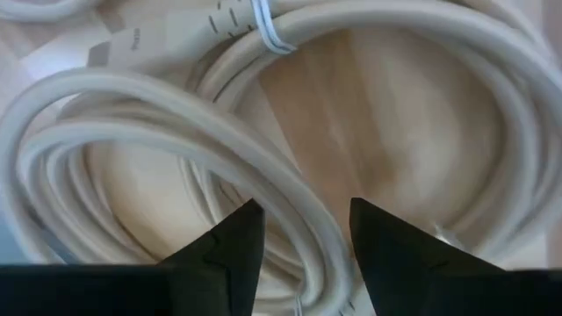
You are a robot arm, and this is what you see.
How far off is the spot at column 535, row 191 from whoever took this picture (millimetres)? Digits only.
97
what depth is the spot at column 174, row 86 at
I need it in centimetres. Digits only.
8.2
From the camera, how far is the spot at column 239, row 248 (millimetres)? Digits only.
67
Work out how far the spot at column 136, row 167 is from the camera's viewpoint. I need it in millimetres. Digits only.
122
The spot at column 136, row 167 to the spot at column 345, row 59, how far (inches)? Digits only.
3.8
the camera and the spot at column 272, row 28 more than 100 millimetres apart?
no
